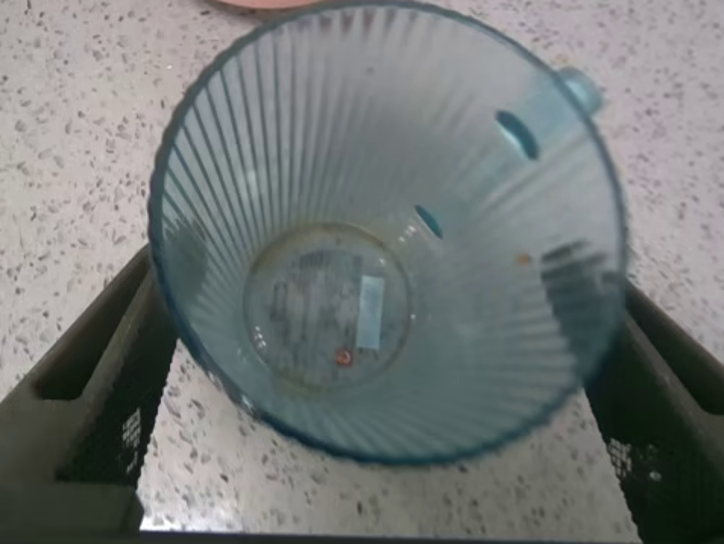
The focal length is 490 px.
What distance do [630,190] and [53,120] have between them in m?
0.245

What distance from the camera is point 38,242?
6.82 inches

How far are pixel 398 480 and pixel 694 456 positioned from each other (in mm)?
119

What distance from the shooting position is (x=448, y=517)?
0.179 m

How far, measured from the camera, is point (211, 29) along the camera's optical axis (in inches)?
8.13

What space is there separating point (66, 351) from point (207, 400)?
3.86 inches

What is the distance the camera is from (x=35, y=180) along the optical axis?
178 millimetres

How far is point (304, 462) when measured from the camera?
6.85 inches

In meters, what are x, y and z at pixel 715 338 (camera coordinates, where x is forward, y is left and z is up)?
(0.217, -0.150, -0.028)

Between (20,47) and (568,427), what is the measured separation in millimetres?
265

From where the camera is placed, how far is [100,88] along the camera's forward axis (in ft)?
0.627

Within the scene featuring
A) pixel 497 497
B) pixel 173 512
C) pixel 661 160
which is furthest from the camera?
pixel 661 160

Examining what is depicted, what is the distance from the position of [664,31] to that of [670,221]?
10.1 cm

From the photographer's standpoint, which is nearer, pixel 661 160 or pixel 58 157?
pixel 58 157

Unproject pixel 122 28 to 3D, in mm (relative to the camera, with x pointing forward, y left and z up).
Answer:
(199, 100, 102)

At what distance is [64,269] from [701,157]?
0.280m

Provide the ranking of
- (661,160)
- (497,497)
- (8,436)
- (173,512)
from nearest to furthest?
1. (8,436)
2. (173,512)
3. (497,497)
4. (661,160)

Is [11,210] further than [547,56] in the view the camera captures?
No

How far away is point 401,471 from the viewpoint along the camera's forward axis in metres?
0.180

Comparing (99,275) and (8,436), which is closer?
(8,436)

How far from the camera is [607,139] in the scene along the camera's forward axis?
0.231 meters

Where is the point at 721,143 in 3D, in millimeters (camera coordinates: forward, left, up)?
(243, -169, 60)

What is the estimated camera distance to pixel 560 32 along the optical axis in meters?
0.241
